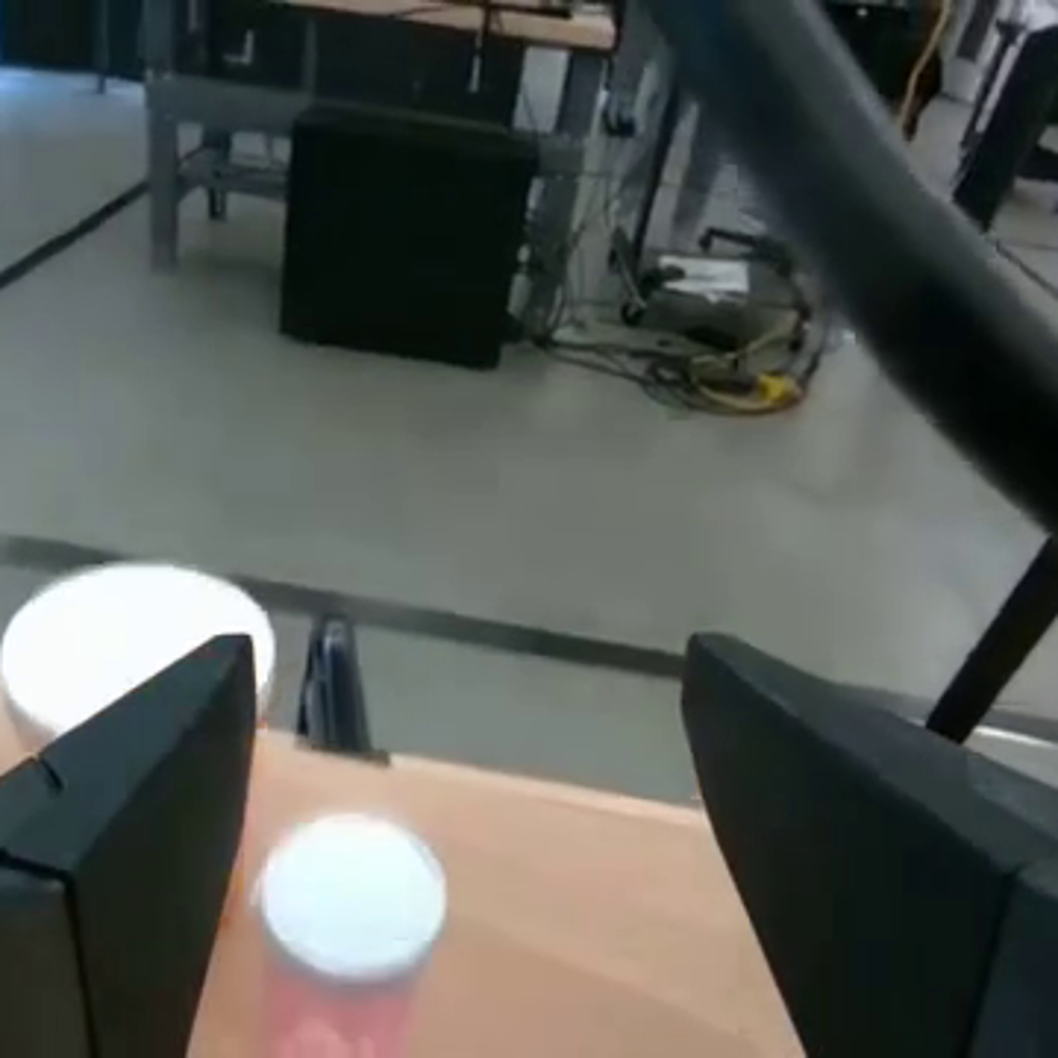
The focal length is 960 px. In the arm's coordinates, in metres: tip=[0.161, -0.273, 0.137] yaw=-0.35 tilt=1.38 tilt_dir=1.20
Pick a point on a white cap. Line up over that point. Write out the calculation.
White cap: at (348, 927)
Where the gripper would land: (445, 926)
Offset right in the picture: about -0.014 m
Offset up in the picture: about -0.001 m
Picture right, in the arm's axes = (cos(yaw), sin(yaw)) = (cos(-0.35), sin(-0.35)) = (0.939, -0.343)
Picture up, in the arm's axes = (-sin(yaw), cos(yaw)) = (0.343, 0.939)
Move = offset right * picture right + offset up * picture up = -0.014 * (0.939, -0.343) + (-0.001) * (0.343, 0.939) = (-0.013, 0.004) m
Target = tip + move = (0.161, -0.273) + (-0.013, 0.004) = (0.148, -0.269) m
Length of the move = sqrt((-0.013)^2 + 0.004^2) = 0.014 m
Lined up before the move (within 0.02 m)? 0.014 < 0.02, so yes
